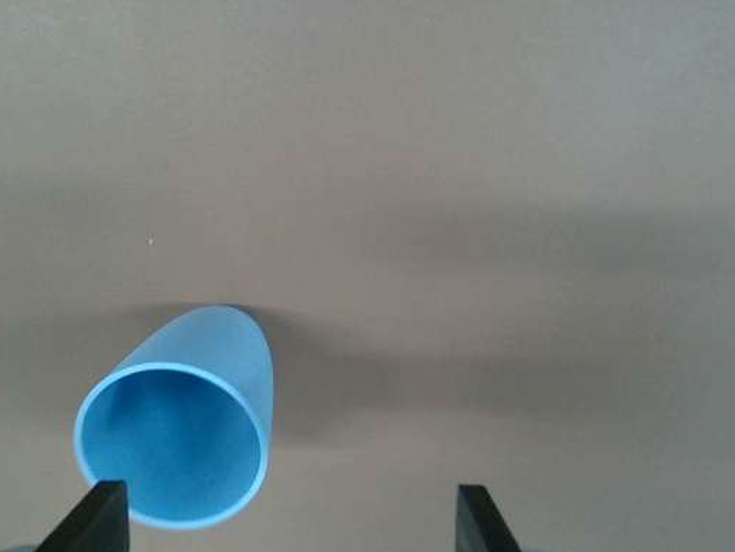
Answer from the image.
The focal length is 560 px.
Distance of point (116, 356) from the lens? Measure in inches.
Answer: 12.5 inches
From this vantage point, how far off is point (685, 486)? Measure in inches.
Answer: 14.3 inches
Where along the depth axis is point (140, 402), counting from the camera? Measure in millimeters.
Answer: 273 millimeters
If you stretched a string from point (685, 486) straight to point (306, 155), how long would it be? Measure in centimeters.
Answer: 31.5 centimeters
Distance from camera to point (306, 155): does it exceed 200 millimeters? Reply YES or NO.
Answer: YES
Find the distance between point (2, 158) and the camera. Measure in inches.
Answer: 11.1 inches
